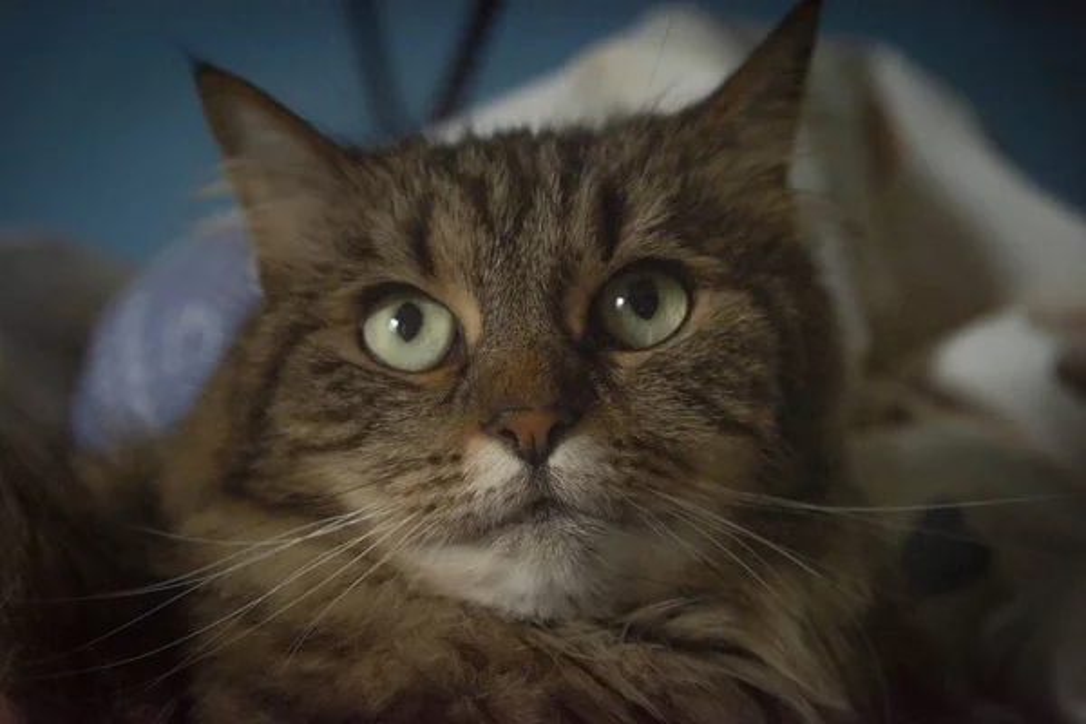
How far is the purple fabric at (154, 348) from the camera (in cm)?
32.0
